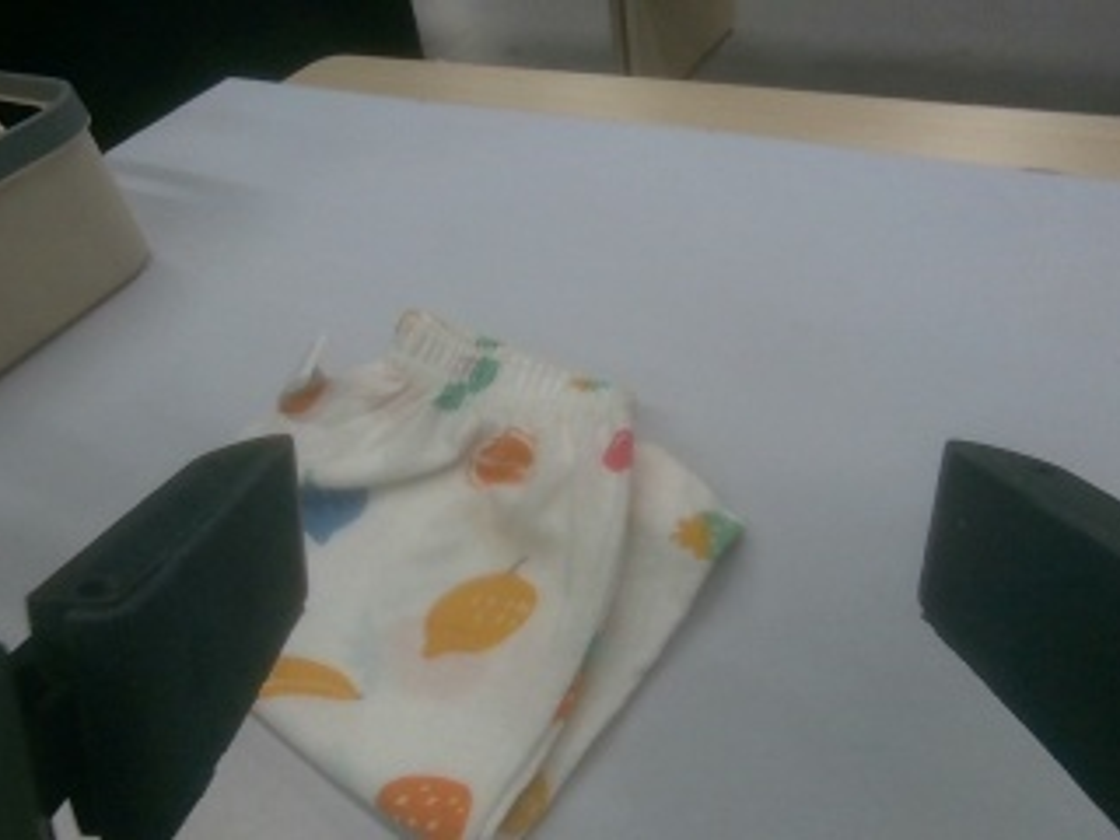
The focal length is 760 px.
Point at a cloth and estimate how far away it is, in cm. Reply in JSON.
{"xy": [519, 537], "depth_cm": 23.0}
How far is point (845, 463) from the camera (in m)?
0.242
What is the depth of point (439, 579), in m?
0.229
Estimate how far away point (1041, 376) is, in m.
0.253
